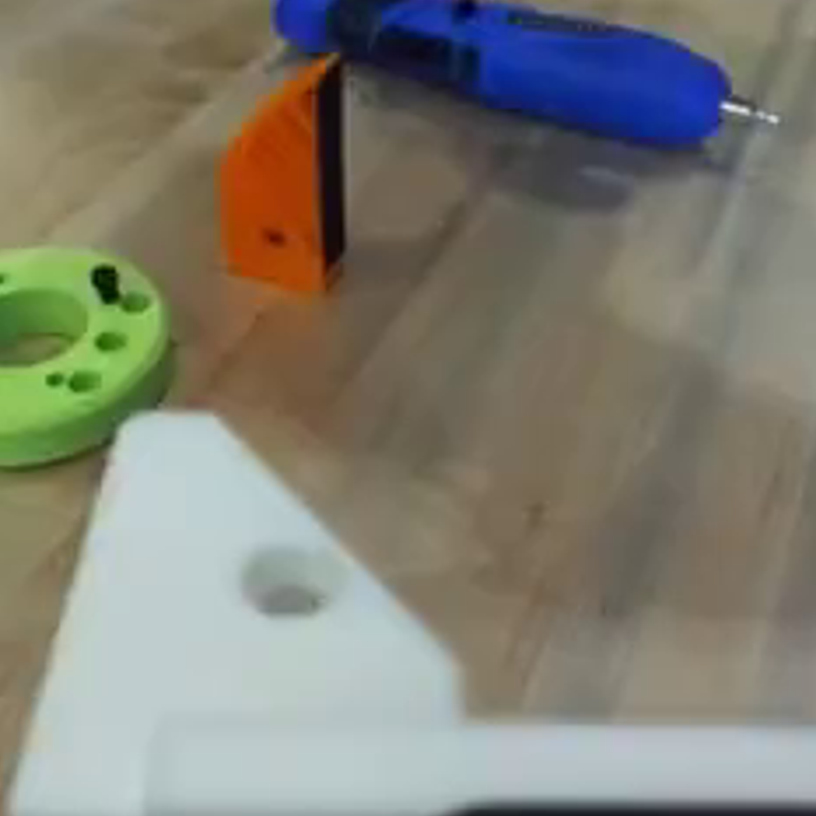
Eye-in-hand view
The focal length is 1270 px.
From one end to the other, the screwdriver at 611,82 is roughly 0.23 m.
